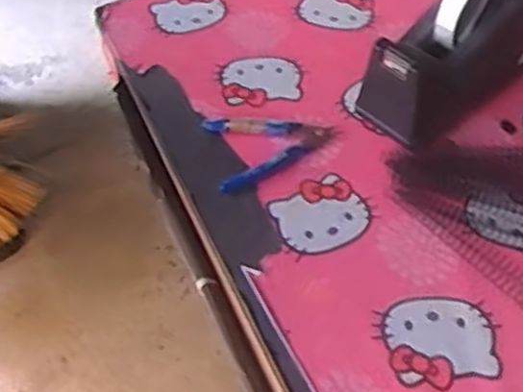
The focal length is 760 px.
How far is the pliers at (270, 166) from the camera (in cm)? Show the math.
Edges: (204, 129), (332, 129)
Actual size parallel to the image plane ~ 11.4 cm
Apparent size = 332 - 204 = 128 px
Distance from the camera = focal length * actual size / apparent size = 760 * 11.4 / 128 = 67.7 cm
